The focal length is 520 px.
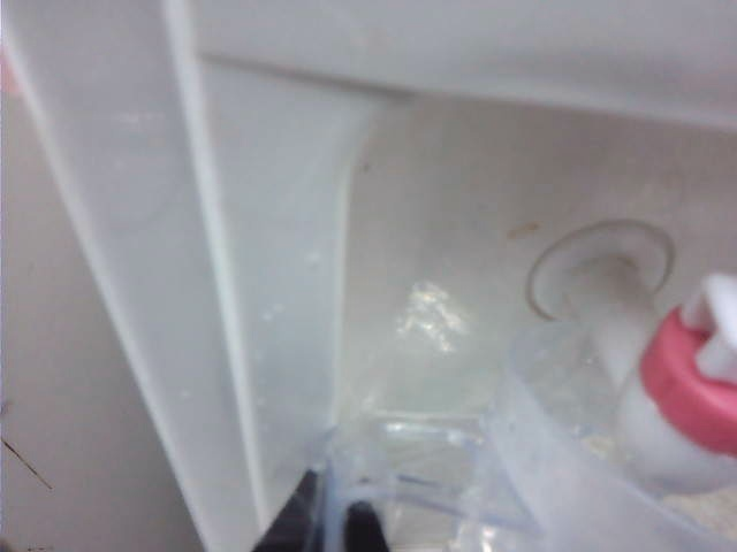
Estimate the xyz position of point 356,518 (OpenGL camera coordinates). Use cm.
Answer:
(-0.3, -3.7, -8.1)

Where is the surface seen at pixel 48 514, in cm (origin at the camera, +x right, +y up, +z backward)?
(-13.2, -9.5, -20.9)

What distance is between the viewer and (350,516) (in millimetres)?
81

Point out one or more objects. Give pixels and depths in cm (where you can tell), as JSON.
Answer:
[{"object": "mug", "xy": [553, 460]}, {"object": "red-collared outlet", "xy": [690, 397], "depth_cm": 7.5}]

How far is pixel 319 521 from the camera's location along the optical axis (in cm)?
8.0

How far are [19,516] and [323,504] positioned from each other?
193 millimetres

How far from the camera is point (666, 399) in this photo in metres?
0.080

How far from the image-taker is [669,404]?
0.079 metres

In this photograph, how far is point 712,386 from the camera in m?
0.073

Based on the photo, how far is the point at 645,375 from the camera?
0.281 ft

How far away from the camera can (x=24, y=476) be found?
0.199m

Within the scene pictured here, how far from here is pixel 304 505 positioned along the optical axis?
0.274 feet
